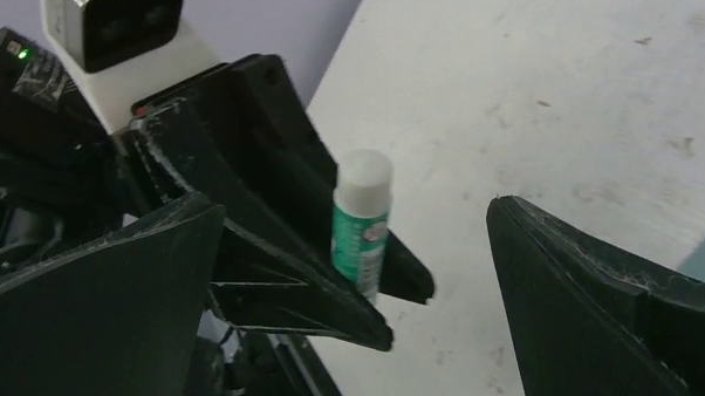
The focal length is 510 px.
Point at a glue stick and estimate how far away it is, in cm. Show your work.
Location: (361, 198)
Edges: (333, 223), (387, 227)
Apparent size = sqrt((387 - 333)**2 + (227 - 223)**2) = 54 px
Actual size ~ 1.8 cm
Depth = focal length * actual size / apparent size = 510 * 1.8 / 54 = 17.0 cm
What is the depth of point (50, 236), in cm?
27.6
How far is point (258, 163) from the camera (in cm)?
22.1
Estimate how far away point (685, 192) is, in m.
0.34
